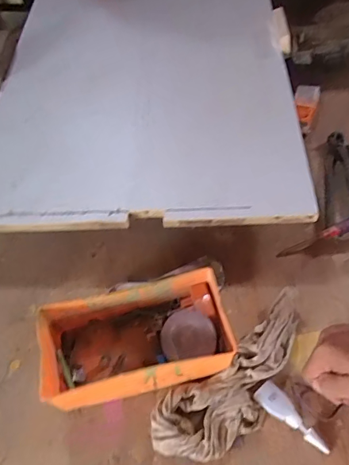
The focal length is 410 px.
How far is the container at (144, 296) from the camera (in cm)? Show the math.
Endpoints: (39, 364), (229, 320)
Real span ≈ 26.1 cm
Span in pixels = √((229 - 39)² + (364 - 320)²) = 195 px
Distance from the camera = focal length · real span / span in pixels = 410 · 26.1 / 195 = 54.9 cm
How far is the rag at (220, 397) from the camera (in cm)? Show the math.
Endpoints: (152, 447), (299, 317)
Real span ≈ 25.9 cm
Span in pixels = √((299 - 152)² + (447 - 317)²) = 196 px
Distance from the camera = focal length · real span / span in pixels = 410 · 25.9 / 196 = 54.2 cm
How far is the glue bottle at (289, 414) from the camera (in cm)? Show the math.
Endpoints: (260, 386), (328, 454)
Real span ≈ 12.1 cm
Span in pixels = √((328 - 260)² + (454 - 386)²) = 96 px
Distance from the camera = focal length · real span / span in pixels = 410 · 12.1 / 96 = 51.7 cm
